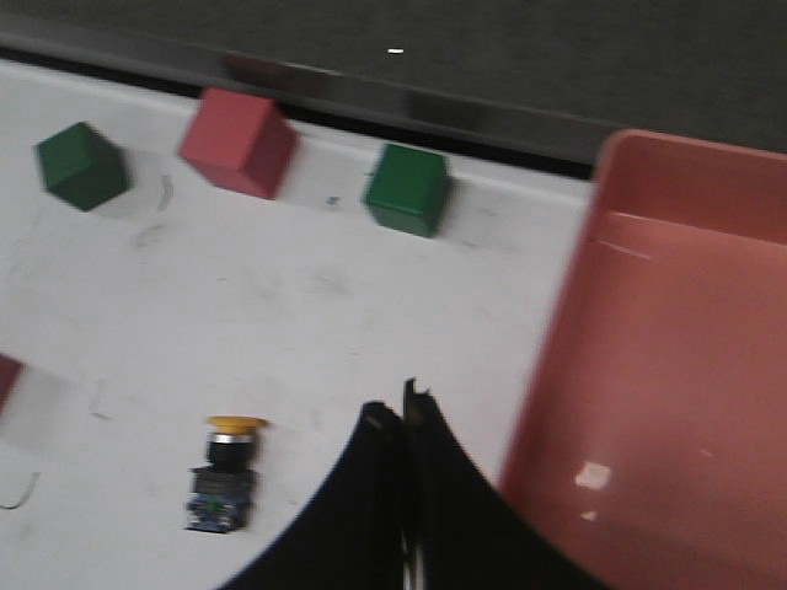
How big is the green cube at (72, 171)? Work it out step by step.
True size ≈ 6.7 cm
Endpoints: (46, 186), (117, 148)
Apparent size = sqrt((117 - 46)^2 + (186 - 148)^2) = 81 px
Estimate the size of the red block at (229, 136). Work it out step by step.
True size ≈ 7.9 cm
Endpoints: (192, 121), (288, 161)
Apparent size = sqrt((288 - 192)^2 + (161 - 121)^2) = 104 px
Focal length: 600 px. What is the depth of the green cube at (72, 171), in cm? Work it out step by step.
Depth = focal length * true size / apparent size = 600 * 6.7 / 81 = 49.6 cm
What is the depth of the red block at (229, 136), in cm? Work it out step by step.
Depth = focal length * true size / apparent size = 600 * 7.9 / 104 = 45.6 cm
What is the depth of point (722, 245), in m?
0.41
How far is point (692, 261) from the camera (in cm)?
40.8
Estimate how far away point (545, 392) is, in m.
0.39
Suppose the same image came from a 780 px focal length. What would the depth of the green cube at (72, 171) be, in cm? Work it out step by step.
Depth = focal length * true size / apparent size = 780 * 6.7 / 81 = 64.5 cm
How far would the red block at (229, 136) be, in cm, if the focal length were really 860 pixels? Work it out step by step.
Depth = focal length * true size / apparent size = 860 * 7.9 / 104 = 65.3 cm
